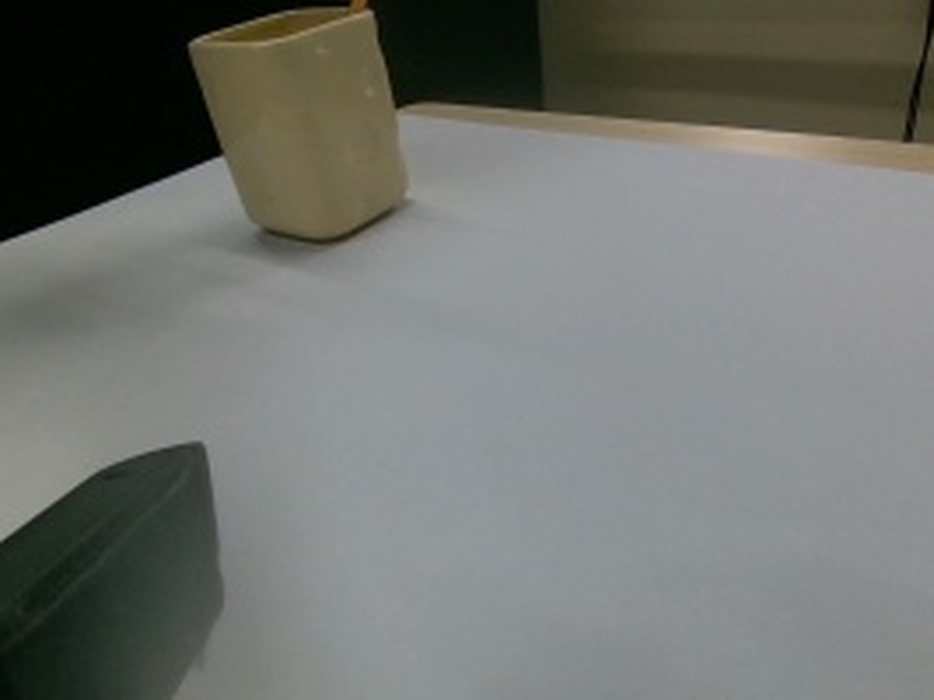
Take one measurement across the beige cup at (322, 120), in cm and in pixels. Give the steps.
Physical span ≈ 10.1 cm
Edges: (220, 150), (392, 101)
Span in pixels = √((392 − 220)² + (150 − 101)²) = 179 px
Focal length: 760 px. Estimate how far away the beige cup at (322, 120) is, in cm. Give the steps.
Distance = focal length × physical span ÷ span in pixels = 760 × 10.1 ÷ 179 = 42.9 cm
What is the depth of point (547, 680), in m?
0.189
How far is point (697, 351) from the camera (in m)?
0.295
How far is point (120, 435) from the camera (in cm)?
30.9
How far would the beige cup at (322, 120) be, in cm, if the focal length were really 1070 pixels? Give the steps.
Distance = focal length × physical span ÷ span in pixels = 1070 × 10.1 ÷ 179 = 60.4 cm
